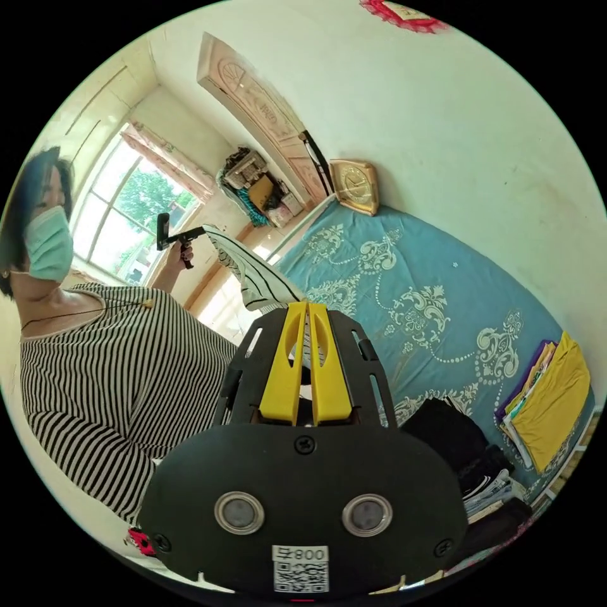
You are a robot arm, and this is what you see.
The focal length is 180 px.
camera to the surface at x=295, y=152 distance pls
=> 138.9 centimetres
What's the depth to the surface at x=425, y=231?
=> 83.9 centimetres
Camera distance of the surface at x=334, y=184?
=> 115.6 centimetres
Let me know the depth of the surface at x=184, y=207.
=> 233.4 centimetres
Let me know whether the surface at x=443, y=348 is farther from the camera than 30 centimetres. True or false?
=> true
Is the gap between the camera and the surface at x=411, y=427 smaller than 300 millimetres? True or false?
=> false
